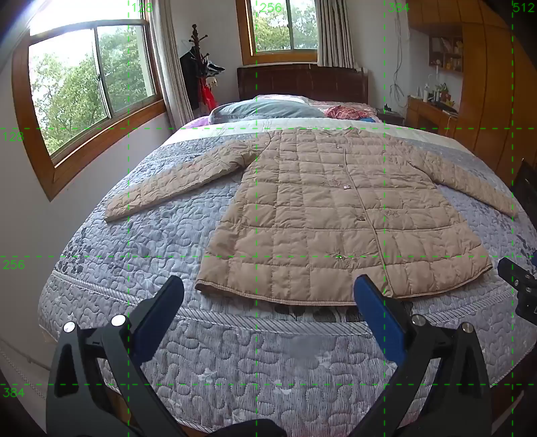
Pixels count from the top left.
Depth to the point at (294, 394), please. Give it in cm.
15.7 cm or so.
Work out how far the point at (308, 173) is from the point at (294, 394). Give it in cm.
Straight line: 39.1 cm.
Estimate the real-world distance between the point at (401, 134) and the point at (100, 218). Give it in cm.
About 105.5 cm apart.
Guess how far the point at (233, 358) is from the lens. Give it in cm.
I'd estimate 19.2 cm.
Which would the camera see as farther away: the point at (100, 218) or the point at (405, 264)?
the point at (100, 218)
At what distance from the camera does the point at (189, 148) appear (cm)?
The depth is 63.0 cm.
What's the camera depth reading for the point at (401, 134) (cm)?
Its depth is about 64.5 cm.
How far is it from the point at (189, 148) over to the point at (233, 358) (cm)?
63.6 cm
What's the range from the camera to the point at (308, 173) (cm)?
It's 42.2 cm away.
